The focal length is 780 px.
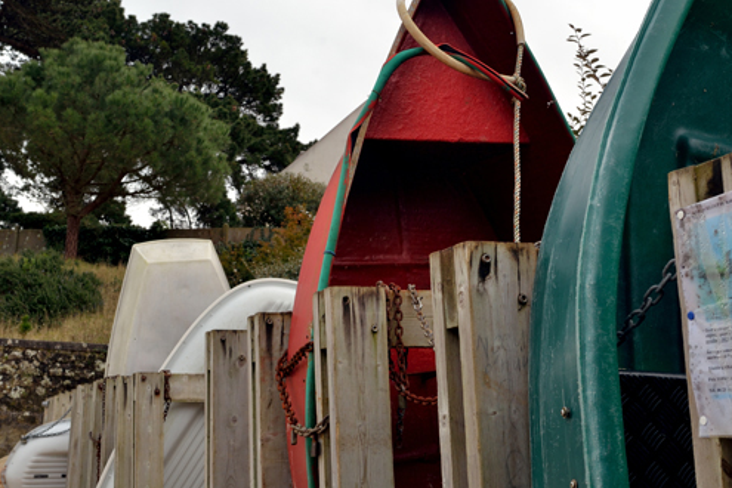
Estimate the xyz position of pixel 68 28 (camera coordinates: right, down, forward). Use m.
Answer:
(-8.24, -5.94, 21.90)

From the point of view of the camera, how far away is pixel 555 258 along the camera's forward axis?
157cm

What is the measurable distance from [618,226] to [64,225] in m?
25.4

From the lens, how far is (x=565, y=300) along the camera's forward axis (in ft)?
4.84

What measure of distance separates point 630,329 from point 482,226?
1994mm

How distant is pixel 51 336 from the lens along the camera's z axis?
13.0 meters

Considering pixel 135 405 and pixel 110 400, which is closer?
pixel 135 405

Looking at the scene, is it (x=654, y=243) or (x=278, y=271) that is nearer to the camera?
(x=654, y=243)

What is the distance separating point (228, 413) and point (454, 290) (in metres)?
1.63

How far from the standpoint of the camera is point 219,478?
2942mm

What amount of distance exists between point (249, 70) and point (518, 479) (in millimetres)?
32619

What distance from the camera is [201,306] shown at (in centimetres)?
612

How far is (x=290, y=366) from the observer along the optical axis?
98.2 inches

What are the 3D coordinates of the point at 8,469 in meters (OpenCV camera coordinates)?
(-2.82, 1.78, 6.04)

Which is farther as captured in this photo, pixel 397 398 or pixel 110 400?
pixel 110 400

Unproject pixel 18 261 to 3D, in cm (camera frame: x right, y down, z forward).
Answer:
(-710, 35, 1588)

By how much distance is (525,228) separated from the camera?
316 centimetres

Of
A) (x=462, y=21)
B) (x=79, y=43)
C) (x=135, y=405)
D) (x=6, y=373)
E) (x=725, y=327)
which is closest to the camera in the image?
(x=725, y=327)

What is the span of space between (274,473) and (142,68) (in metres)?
20.0

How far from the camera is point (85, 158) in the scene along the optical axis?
1957 centimetres

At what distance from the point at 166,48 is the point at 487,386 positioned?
101ft

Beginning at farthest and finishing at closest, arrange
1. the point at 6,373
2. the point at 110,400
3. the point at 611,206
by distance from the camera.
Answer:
the point at 6,373 > the point at 110,400 > the point at 611,206

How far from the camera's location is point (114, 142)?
62.6ft
